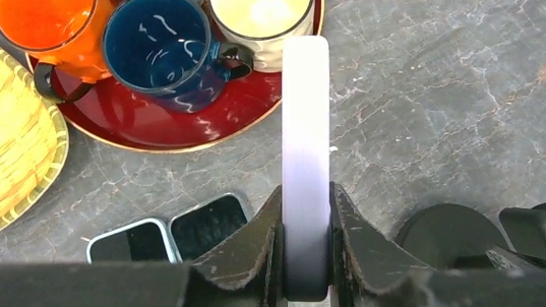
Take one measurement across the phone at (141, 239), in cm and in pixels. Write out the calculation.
Real size ~ 7.5 cm
Endpoints: (90, 240), (171, 239)
Size in pixels = sqrt((171 - 90)**2 + (240 - 239)**2) = 81 px
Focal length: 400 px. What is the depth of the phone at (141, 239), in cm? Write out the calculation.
Depth = focal length * real size / size in pixels = 400 * 7.5 / 81 = 37.0 cm
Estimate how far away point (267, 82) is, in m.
0.40
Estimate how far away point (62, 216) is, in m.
0.38
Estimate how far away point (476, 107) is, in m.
0.40
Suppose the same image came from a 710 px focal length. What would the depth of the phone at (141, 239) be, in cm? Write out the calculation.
Depth = focal length * real size / size in pixels = 710 * 7.5 / 81 = 65.7 cm
